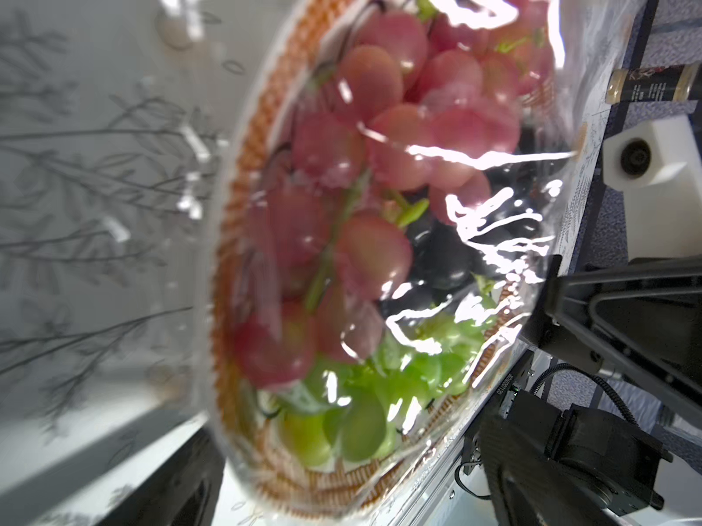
<question>Is pixel 491,407 nearer the camera than pixel 80,293 is? Yes or no?</question>
<answer>no</answer>
<question>Answer this for the image: pixel 164,490 closer to the camera than pixel 696,175? Yes or no?</question>
<answer>yes</answer>
<question>Is pixel 162,459 out past 0.2 meters from the camera? Yes or no?</question>
<answer>no</answer>
